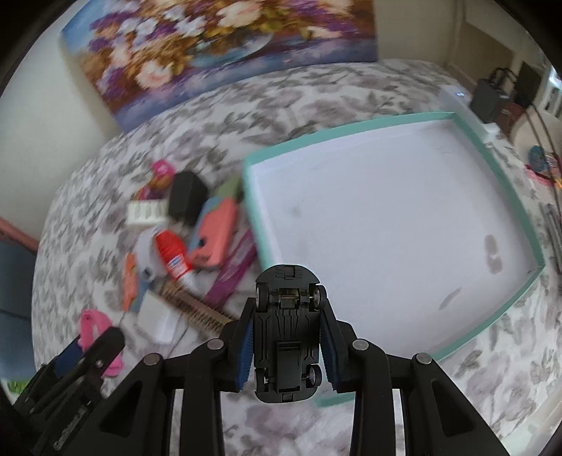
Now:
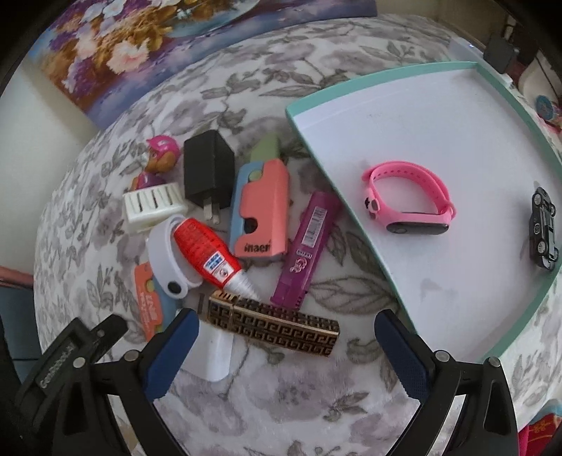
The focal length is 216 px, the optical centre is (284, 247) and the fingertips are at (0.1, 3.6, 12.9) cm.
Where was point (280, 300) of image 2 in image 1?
[210, 297]
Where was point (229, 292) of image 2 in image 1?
[179, 284]
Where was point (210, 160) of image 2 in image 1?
[187, 193]
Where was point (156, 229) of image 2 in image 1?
[145, 232]
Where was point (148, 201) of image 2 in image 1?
[144, 211]
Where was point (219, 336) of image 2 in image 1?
[166, 311]
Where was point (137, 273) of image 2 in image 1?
[127, 260]
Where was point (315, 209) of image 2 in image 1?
[247, 239]
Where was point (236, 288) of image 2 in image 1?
[185, 282]
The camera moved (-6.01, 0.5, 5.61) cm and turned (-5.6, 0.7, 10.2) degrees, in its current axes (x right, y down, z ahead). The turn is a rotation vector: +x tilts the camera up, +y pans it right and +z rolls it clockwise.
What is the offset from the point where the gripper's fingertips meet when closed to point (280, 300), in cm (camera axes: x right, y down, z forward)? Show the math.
Match in image 1: (210, 297)
Lens distortion: too large to triangulate
Estimated depth ≈ 13.6 cm
Right of the camera = (x - centre x) * depth / focal length = (280 - 284) * 13.6 / 216 = -0.3 cm
Down from the camera = (y - centre y) * depth / focal length = (300 - 247) * 13.6 / 216 = 3.3 cm
From the fingertips = (right, down, depth) - fingertips = (-0.3, 3.3, 13.6) - (0.1, 3.6, 12.9) = (-0.4, -0.3, 0.7) cm
Between the fingers? maybe
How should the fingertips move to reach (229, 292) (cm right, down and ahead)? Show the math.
Match in image 1: (179, 284)
Lens distortion: too large to triangulate
Estimated depth ≈ 13.6 cm
Right of the camera ≈ -3.6 cm
Down from the camera ≈ 2.9 cm
From the fingertips = (right, down, depth) - fingertips = (-3.6, 2.9, 13.6) - (0.1, 3.6, 12.9) = (-3.7, -0.7, 0.7) cm
Between the fingers? maybe
